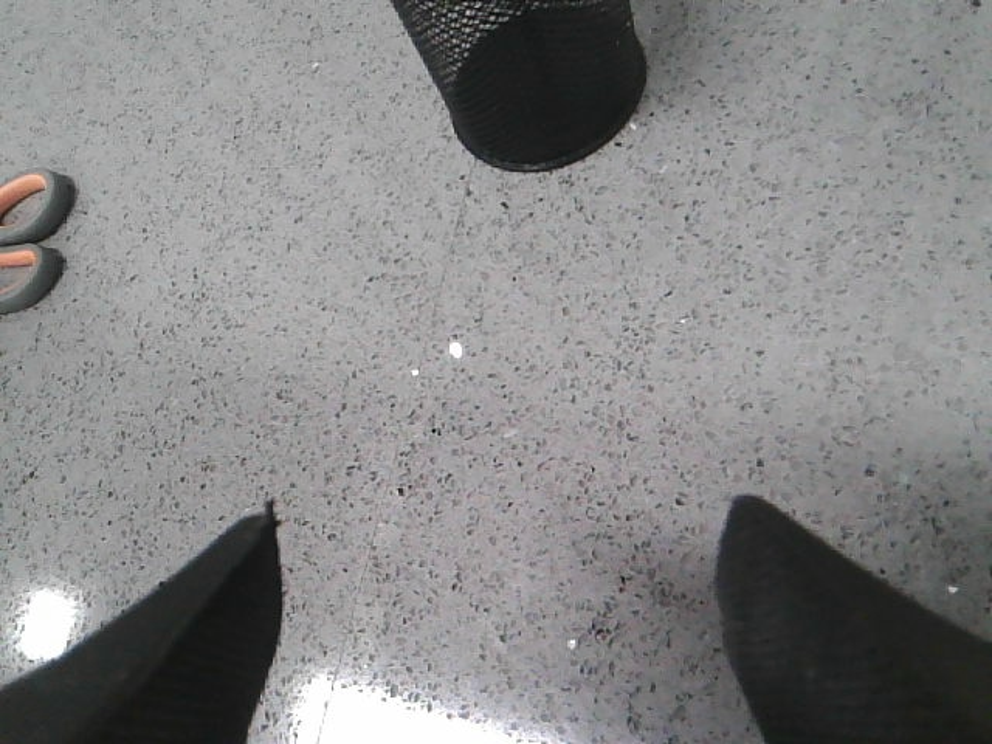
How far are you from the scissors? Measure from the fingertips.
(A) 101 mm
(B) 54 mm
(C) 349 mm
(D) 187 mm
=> (C)
